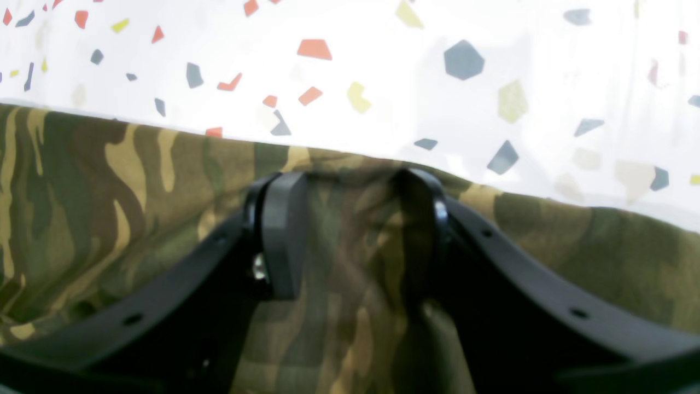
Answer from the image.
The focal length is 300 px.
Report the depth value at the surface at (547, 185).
around 5.0 in
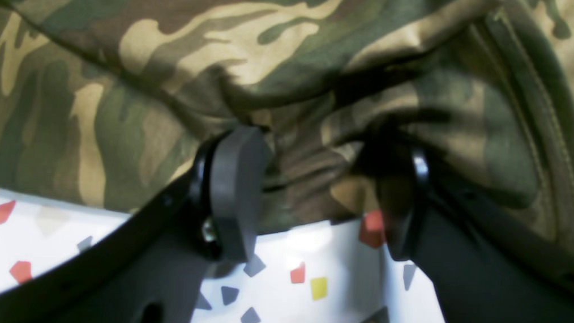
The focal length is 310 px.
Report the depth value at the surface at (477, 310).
around 2.5 in
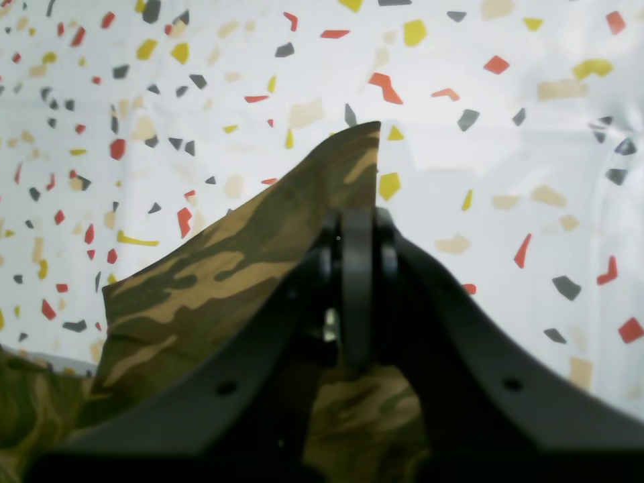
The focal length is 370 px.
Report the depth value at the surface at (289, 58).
around 7.8 in
